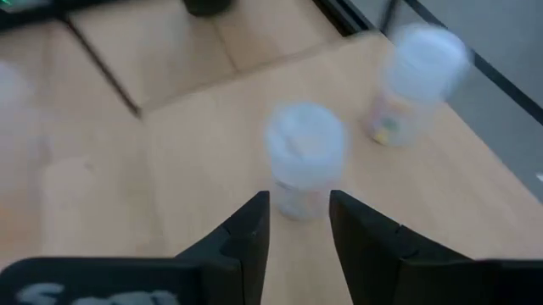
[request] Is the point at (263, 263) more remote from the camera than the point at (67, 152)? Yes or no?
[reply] No
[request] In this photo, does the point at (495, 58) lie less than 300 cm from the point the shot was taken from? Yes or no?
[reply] Yes
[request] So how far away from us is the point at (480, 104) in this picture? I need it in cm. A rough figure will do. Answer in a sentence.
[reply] The distance between the lens and the point at (480, 104) is 122 cm.
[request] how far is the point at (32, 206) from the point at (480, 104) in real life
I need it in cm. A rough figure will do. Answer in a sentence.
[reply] From the point at (480, 104) to the point at (32, 206) it is 153 cm.
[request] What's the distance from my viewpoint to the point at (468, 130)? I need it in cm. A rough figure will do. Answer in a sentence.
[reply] From the look of it, the point at (468, 130) is 17 cm from the camera.
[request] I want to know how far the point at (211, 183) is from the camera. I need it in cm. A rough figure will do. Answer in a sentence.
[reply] From where the picture was taken, the point at (211, 183) is about 16 cm away.
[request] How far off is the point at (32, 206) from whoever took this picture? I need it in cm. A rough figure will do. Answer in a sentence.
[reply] The z-distance from the camera to the point at (32, 206) is 21 cm.
